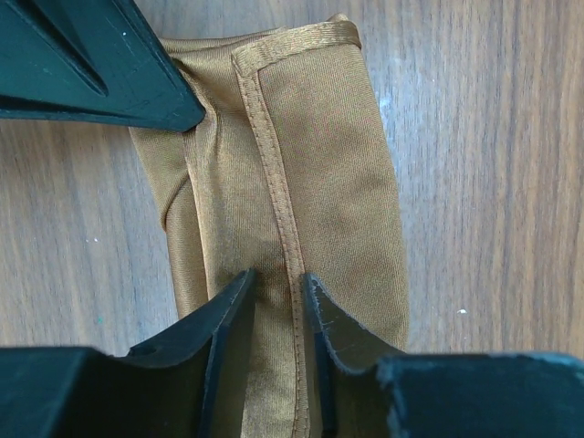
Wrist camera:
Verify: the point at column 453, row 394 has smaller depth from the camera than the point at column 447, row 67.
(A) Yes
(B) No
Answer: A
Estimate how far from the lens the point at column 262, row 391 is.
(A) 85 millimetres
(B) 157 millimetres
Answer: B
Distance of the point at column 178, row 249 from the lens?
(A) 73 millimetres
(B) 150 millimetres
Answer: B
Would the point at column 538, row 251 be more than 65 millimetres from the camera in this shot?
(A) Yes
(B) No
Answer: A
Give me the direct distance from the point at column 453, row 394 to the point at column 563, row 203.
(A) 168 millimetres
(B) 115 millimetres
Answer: A
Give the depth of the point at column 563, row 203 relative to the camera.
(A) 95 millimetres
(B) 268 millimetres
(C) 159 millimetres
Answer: C
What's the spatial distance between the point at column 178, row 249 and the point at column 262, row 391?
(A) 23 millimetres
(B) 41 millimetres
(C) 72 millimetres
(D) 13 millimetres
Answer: C
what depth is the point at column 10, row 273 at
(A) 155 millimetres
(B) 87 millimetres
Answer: A
